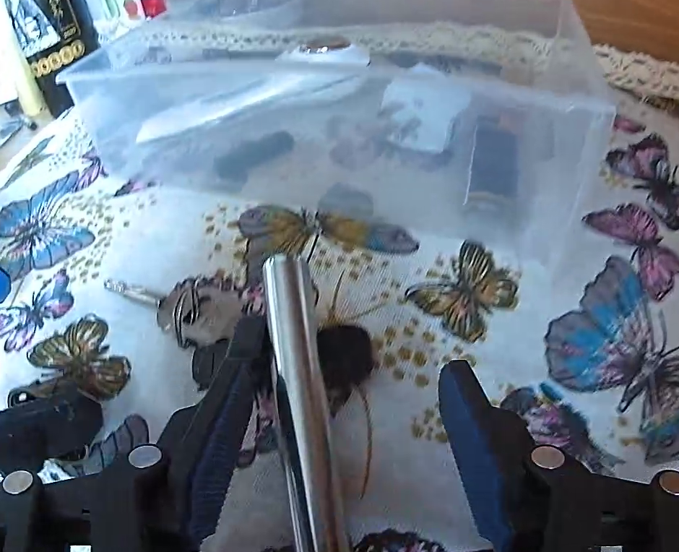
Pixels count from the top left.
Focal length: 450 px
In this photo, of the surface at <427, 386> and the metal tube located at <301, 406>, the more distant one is the surface at <427, 386>.
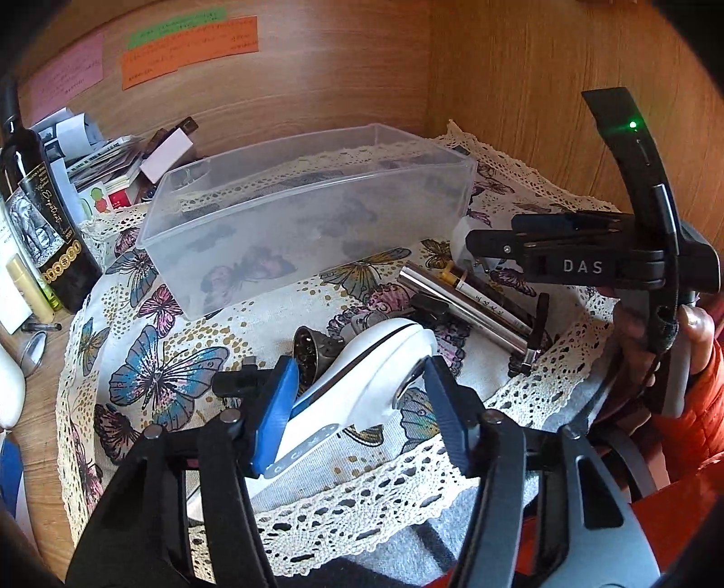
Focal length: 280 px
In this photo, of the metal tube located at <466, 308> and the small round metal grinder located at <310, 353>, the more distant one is the metal tube.
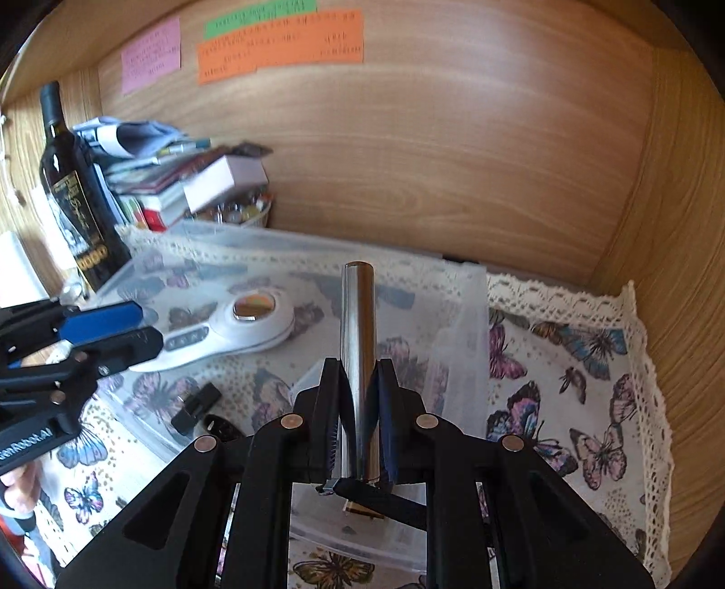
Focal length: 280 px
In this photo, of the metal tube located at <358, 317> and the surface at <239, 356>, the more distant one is the surface at <239, 356>.
